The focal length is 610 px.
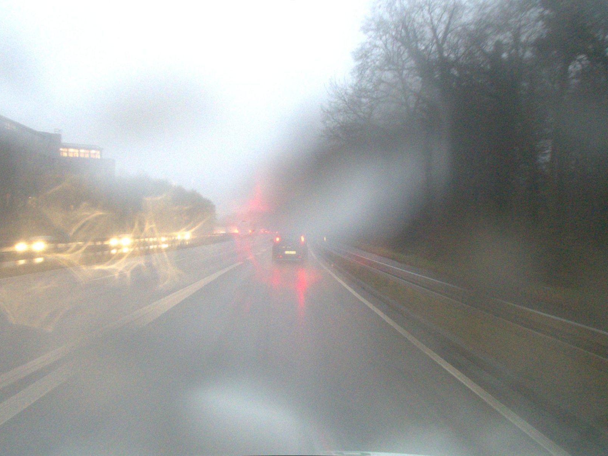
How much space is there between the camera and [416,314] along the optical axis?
11.1m

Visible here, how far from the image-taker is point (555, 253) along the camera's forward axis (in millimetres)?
18023

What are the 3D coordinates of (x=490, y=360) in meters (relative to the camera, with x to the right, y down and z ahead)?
(2.22, 1.50, 7.34)

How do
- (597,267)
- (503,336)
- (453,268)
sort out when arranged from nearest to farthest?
(503,336) → (597,267) → (453,268)

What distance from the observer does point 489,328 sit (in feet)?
29.4

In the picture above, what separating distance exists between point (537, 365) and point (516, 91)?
2709cm

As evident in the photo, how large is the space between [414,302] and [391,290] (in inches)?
83.3

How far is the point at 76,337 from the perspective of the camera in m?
7.97

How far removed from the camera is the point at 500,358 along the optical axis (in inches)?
289

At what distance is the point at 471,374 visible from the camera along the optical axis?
6764 millimetres

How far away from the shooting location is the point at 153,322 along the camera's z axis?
10.1 metres

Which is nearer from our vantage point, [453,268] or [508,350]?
[508,350]

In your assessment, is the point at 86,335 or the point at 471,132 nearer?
the point at 86,335

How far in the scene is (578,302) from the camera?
558 inches

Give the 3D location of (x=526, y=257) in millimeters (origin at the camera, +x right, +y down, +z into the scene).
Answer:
(7308, 926, 20340)

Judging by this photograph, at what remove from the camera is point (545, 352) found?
7.04 metres

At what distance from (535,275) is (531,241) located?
119 cm

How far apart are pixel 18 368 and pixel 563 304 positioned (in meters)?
11.9

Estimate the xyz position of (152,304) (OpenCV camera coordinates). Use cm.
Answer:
(-296, 142, 1193)

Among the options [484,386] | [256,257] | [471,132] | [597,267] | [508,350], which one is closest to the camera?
[484,386]

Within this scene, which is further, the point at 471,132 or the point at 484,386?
the point at 471,132

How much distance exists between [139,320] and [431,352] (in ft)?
16.3

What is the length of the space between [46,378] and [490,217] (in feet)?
93.2
